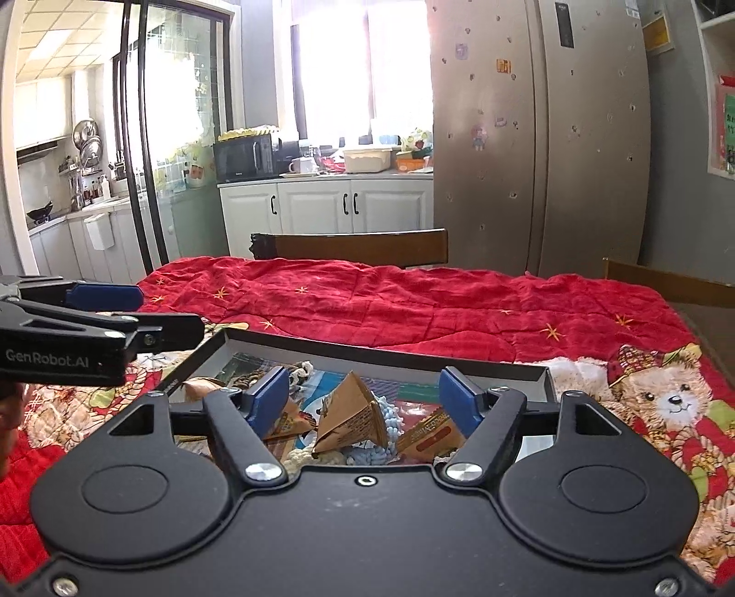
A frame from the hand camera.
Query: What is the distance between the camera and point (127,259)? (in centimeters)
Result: Roughly 229.6 centimeters from the viewpoint.
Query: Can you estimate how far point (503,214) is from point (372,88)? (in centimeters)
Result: Roughly 131.5 centimeters in a straight line.
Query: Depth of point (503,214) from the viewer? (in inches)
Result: 48.5 inches or so.
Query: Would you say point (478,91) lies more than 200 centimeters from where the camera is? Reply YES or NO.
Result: NO
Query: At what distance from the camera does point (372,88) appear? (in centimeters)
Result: It's roughly 193.7 centimeters from the lens.
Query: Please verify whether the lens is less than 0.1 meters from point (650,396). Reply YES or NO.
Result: NO
